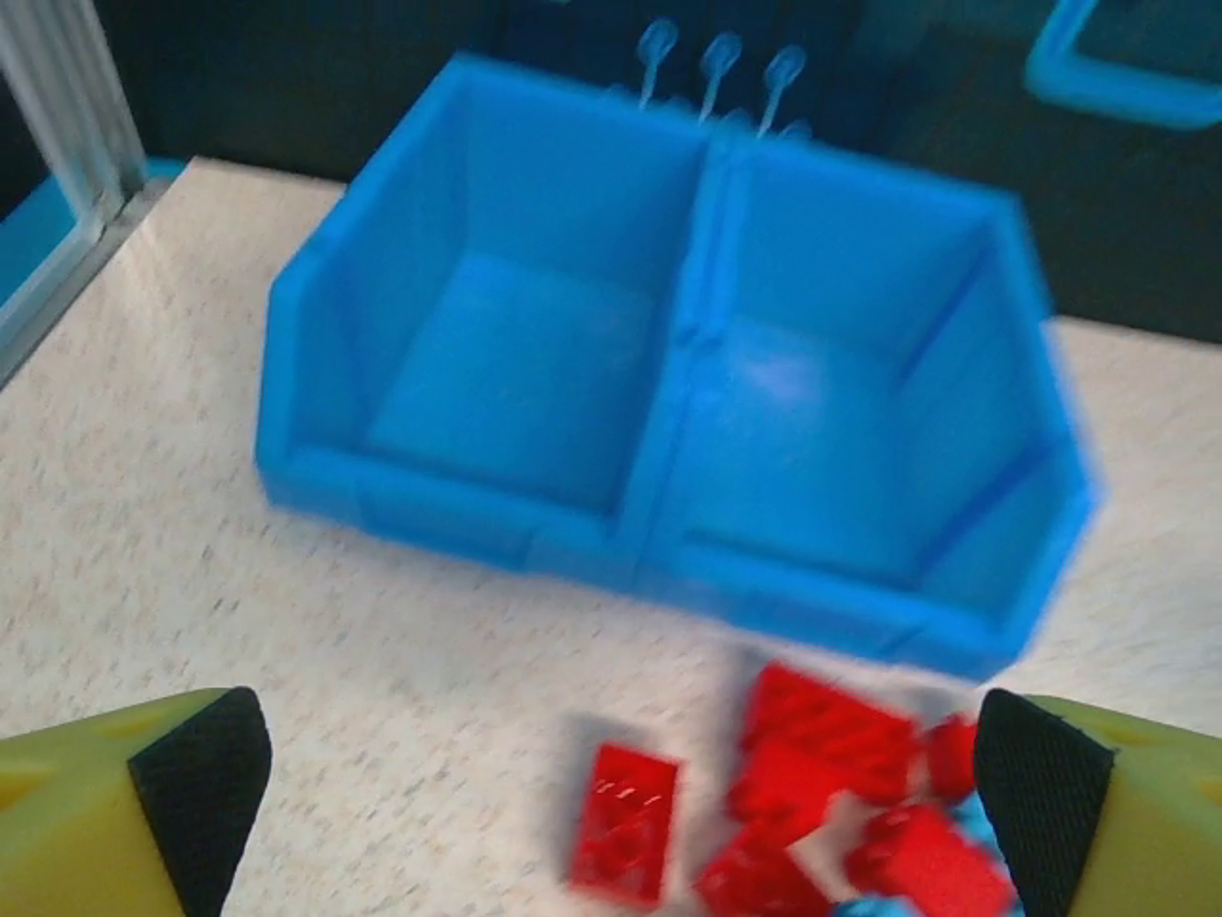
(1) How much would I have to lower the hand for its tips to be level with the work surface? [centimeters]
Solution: The tool tip's height over the work surface is 20.2 cm.
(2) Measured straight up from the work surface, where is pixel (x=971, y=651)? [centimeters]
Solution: Pixel (x=971, y=651) is 4.5 cm above the work surface.
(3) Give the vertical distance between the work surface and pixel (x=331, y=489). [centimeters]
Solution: Relative to the work surface, the height of pixel (x=331, y=489) is 4.9 cm.
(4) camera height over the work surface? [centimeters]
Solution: The camera is 29.5 cm above the work surface.
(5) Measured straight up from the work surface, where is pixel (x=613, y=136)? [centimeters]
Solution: Measured up from the work surface, pixel (x=613, y=136) is at 9.7 cm.
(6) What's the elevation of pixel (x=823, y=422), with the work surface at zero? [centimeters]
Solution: Relative to the work surface, the height of pixel (x=823, y=422) is 0.0 cm.
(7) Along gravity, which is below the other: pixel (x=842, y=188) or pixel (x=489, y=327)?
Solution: Of pixel (x=842, y=188) and pixel (x=489, y=327), pixel (x=489, y=327) is lower.
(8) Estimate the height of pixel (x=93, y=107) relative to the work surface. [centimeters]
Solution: Pixel (x=93, y=107) is 3.0 cm above the work surface.
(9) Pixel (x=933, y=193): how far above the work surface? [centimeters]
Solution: Pixel (x=933, y=193) is 10.8 cm above the work surface.
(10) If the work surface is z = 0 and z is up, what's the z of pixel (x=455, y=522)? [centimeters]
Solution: Pixel (x=455, y=522) is 4.4 cm above the work surface.
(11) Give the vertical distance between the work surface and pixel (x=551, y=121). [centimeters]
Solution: Relative to the work surface, the height of pixel (x=551, y=121) is 9.6 cm.
